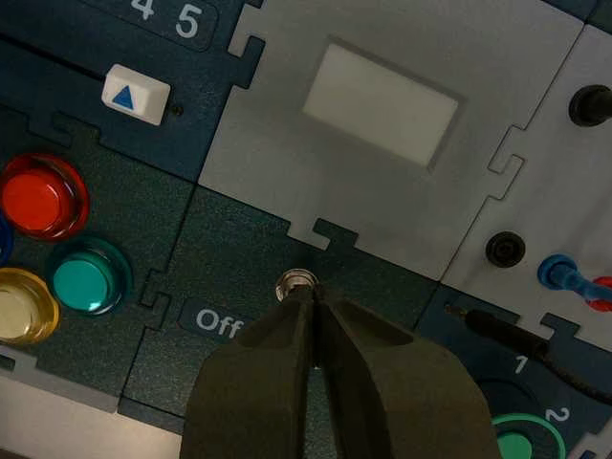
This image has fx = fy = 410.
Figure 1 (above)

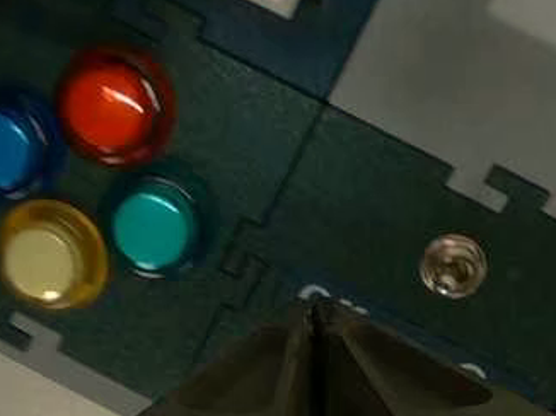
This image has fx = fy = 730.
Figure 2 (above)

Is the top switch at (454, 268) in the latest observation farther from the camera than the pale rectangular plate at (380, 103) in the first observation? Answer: Yes
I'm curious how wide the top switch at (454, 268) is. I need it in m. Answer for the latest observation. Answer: 0.018 m
